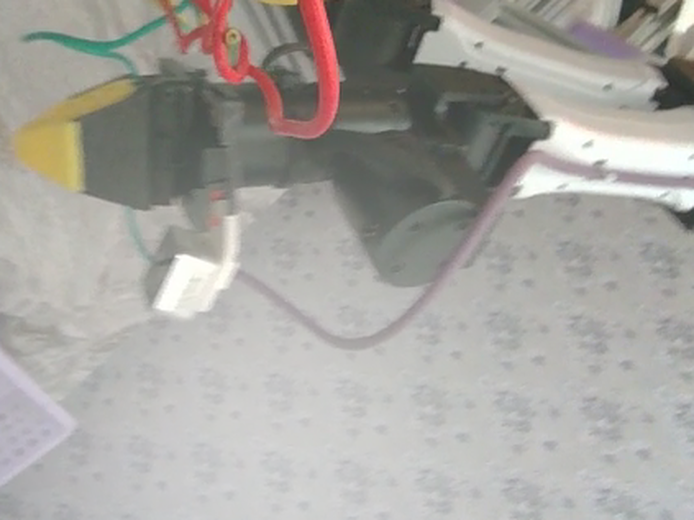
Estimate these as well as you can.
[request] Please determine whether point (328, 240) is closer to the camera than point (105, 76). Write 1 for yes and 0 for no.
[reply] 0
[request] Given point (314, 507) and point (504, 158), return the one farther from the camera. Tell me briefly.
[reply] Point (314, 507).
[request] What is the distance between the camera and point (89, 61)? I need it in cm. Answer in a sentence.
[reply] That's 47.4 cm.
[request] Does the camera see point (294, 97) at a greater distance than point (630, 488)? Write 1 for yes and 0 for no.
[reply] 0
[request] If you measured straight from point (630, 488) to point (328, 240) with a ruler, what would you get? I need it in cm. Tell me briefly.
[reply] Just about 41.8 cm.
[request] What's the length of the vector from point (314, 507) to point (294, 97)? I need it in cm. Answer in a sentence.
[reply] They're about 51.6 cm apart.
